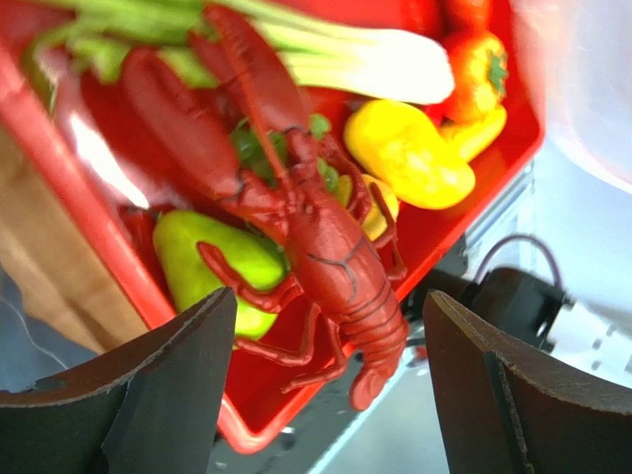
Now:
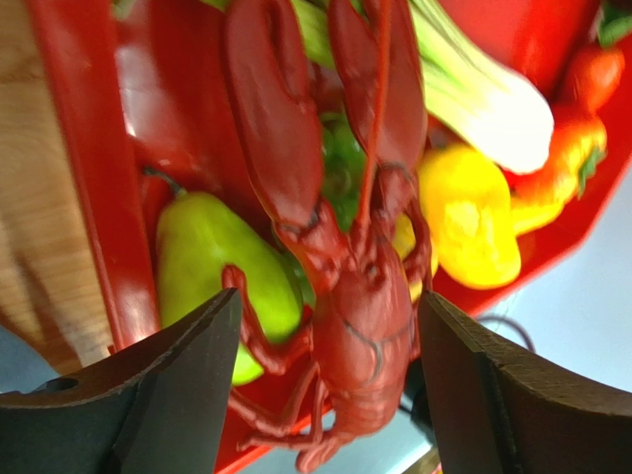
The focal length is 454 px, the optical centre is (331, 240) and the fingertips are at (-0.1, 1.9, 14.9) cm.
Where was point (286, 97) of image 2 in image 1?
[182, 115]
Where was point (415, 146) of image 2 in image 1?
[302, 110]
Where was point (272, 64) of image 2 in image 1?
[163, 99]
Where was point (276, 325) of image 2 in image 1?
[261, 278]
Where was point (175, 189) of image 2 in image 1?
[155, 215]
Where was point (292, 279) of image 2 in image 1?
[264, 245]
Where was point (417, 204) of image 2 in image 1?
[344, 157]
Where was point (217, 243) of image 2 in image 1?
[193, 236]
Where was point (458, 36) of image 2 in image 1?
[312, 23]
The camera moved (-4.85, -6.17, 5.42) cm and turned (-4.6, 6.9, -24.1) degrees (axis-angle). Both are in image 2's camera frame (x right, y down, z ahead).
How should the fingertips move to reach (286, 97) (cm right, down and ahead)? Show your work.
In image 1: (182, 115)
Lens distortion: small
With the camera's turn undone = (182, 115) rotated by (4.6, -6.9, 24.1) degrees = (193, 4)
Parallax in x = 193 - 286 = -93 px
Pixels from centre = 193 - 331 = -138 px
Depth = (focal length * move right - pixels from centre * move ahead) / parallax = (454 * (-4.85) - (-138) * 5.42) / (-93) = (-2201.9 - (-747.96)) / (-93) = -1453.94 / (-93) = 15.6 cm
Right of the camera = (x - centre x) * depth / focal length = (286 - 331) * 15.6 / 454 = -1.5 cm
Down from the camera = (y - centre y) * depth / focal length = (97 - 240) * 15.6 / 454 = -4.9 cm
From the fingertips = (right, down, depth) - fingertips = (-1.5, -4.9, 15.6) - (-0.1, 1.9, 14.9) = (-1.4, -6.8, 0.7) cm
Would the fingertips close on that exact spot? no
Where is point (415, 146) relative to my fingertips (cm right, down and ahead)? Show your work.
In image 1: (302, 110)
Lens distortion: small
With the camera's turn undone = (302, 110) rotated by (4.6, -6.9, 24.1) degrees = (312, 57)
Parallax in x = 312 - 415 = -103 px
Pixels from centre = 312 - 331 = -19 px
Depth = (focal length * move right - pixels from centre * move ahead) / parallax = (454 * (-4.85) - (-19) * 5.42) / (-103) = (-2201.9 - (-102.98)) / (-103) = -2098.92 / (-103) = 20.4 cm
Right of the camera = (x - centre x) * depth / focal length = (415 - 331) * 20.4 / 454 = 3.8 cm
Down from the camera = (y - centre y) * depth / focal length = (146 - 240) * 20.4 / 454 = -4.2 cm
From the fingertips = (right, down, depth) - fingertips = (3.8, -4.2, 20.4) - (-0.1, 1.9, 14.9) = (3.9, -6.1, 5.5) cm
Would the fingertips close on that exact spot? no
